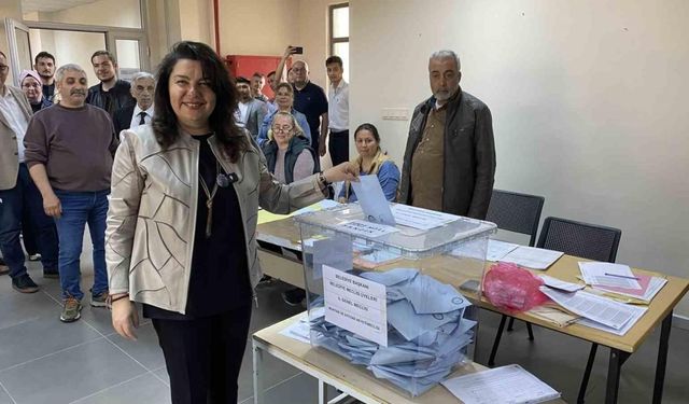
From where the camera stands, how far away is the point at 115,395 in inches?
89.7

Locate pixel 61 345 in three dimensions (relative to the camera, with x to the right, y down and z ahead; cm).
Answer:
(-155, 79, 276)

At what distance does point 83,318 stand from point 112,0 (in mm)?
5124

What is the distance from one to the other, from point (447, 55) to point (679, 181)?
153 cm

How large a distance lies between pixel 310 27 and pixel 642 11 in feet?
16.5

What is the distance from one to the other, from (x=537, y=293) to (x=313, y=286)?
782mm

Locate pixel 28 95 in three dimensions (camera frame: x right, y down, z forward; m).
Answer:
(-2.53, -0.85, 4.03)

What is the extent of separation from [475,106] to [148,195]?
1.74 metres

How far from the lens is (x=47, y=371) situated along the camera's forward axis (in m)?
2.50

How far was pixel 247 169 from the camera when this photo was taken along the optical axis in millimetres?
1419

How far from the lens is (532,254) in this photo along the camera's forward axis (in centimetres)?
212

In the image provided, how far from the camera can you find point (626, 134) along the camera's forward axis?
2965mm

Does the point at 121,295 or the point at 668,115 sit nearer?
the point at 121,295

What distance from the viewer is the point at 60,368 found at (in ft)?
8.25

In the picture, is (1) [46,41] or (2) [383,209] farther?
(1) [46,41]

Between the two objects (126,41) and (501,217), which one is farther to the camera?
(126,41)

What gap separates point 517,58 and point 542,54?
0.16m

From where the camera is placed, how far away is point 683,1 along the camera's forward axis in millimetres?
2686

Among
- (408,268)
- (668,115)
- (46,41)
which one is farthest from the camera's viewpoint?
(46,41)

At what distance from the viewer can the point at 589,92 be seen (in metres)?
3.06

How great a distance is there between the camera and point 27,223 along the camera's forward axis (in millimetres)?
3850

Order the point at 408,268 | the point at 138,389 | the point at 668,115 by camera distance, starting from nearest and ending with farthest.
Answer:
the point at 408,268
the point at 138,389
the point at 668,115

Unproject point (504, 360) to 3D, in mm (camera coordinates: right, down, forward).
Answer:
(832, 824, 2615)
